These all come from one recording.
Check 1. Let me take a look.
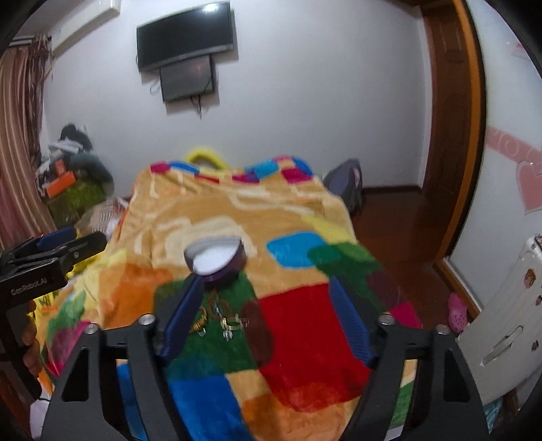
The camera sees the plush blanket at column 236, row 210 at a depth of nineteen inches.
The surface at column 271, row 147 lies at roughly sixty inches from the camera.
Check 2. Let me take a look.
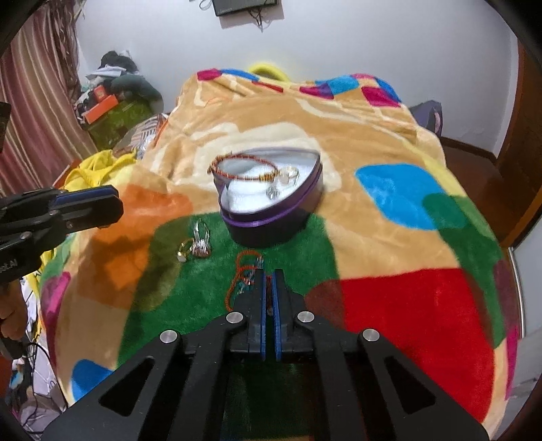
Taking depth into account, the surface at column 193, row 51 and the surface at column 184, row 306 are sixty-five inches apart.
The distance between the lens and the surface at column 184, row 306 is five inches.
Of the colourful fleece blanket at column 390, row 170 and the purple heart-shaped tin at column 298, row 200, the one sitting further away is the colourful fleece blanket.
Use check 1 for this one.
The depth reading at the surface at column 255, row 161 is sixty-two inches.
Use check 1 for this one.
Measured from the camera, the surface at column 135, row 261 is thirteen inches away.
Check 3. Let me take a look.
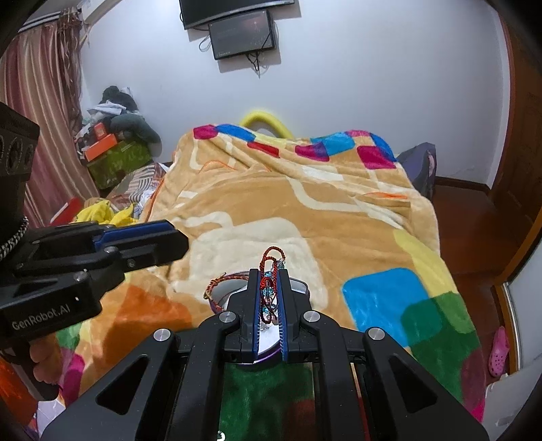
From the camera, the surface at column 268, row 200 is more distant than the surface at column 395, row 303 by six inches.
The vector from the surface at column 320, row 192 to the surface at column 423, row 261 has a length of eight inches.
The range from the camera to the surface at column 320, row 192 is fourteen inches.
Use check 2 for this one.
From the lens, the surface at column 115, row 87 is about forty inches away.
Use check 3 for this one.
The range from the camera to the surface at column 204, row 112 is fifty-two inches.
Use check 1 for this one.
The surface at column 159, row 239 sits seventeen inches from the camera.
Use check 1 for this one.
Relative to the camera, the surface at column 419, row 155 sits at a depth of sixty-two inches.
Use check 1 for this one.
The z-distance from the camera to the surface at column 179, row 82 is forty-four inches.
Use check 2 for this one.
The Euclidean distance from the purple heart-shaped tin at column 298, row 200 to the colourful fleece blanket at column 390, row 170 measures five inches.
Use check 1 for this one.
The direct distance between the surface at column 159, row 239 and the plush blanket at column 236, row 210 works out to eight inches.
